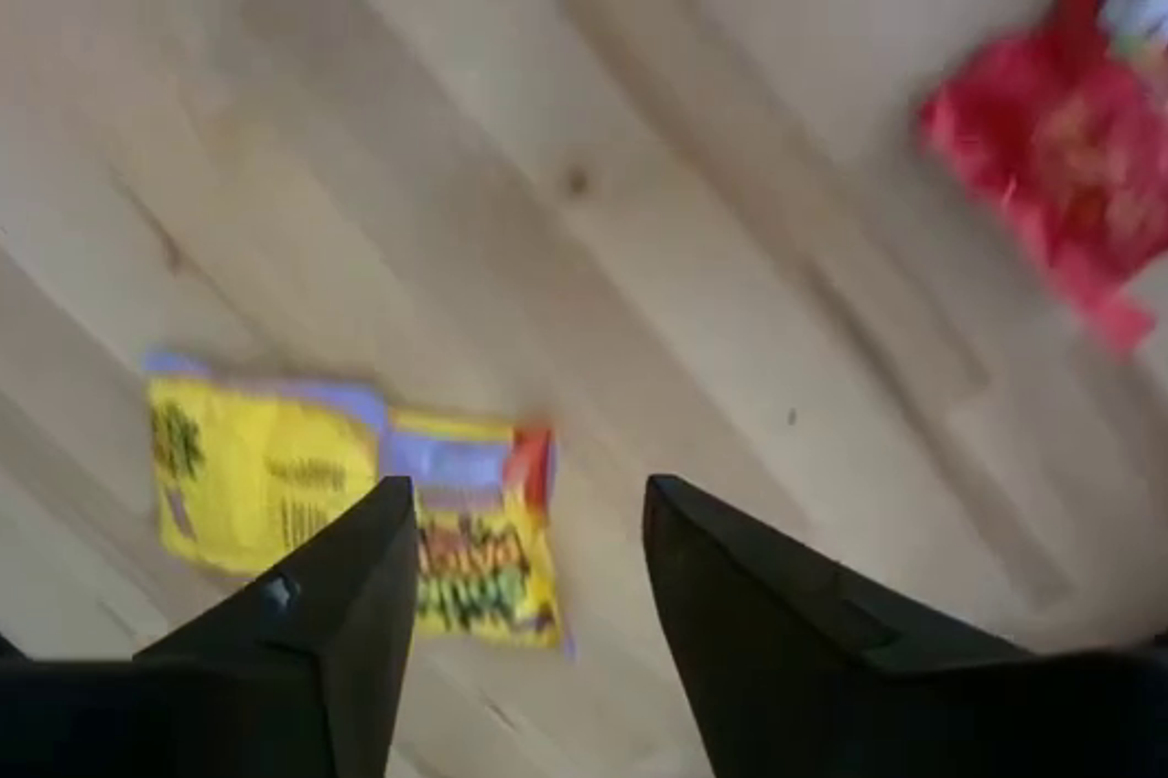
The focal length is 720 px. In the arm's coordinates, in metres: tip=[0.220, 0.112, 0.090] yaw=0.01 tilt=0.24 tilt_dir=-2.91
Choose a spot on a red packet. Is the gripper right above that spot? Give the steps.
Red packet: pixel (1054, 124)
Where the gripper would land: (605, 323)
Offset right in the image ≈ 0.090 m
Offset up in the image ≈ 0.054 m
Image right, in the arm's axes = (cos(yaw), sin(yaw)) = (cos(0.01), sin(0.01)) = (1.000, 0.010)
Image up, in the arm's axes = (-sin(yaw), cos(yaw)) = (-0.010, 1.000)
Move = offset right × image right + offset up × image up = 0.090 × (1.000, 0.010) + 0.054 × (-0.010, 1.000) = (0.089, 0.055) m
New position = tip + move = (0.220, 0.112) + (0.089, 0.055) = (0.309, 0.167) m
Distance to move = √(0.089² + 0.055²) = 0.105 m
Lined up (within 0.02 m)? 0.105 ≥ 0.02, so no
